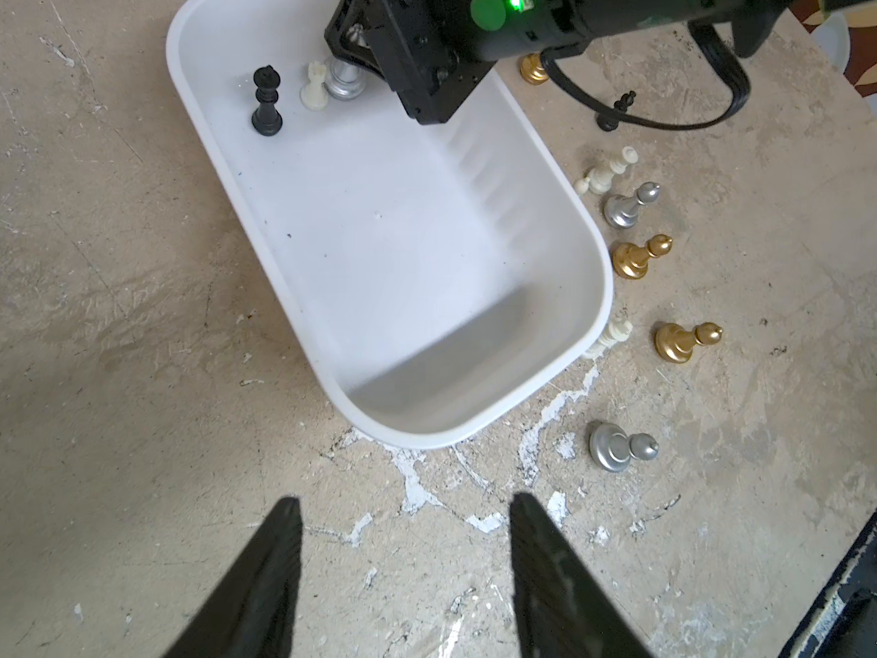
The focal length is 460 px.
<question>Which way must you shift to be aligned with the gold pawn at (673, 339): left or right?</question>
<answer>right</answer>
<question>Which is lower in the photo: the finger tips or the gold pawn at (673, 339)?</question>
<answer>the finger tips</answer>
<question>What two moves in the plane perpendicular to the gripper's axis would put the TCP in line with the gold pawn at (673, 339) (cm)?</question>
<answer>17.2cm to the right and 9.0cm down</answer>
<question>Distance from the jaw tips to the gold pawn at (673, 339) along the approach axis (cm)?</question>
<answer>18.5cm</answer>
